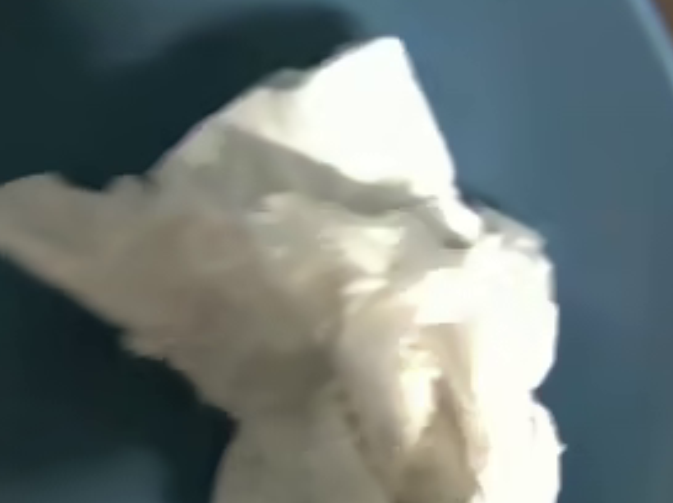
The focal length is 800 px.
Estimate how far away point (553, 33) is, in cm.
9.0
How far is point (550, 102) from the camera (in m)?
0.09
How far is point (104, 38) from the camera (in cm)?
10.9
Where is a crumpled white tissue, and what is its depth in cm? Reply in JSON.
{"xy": [363, 363], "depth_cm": 9.7}
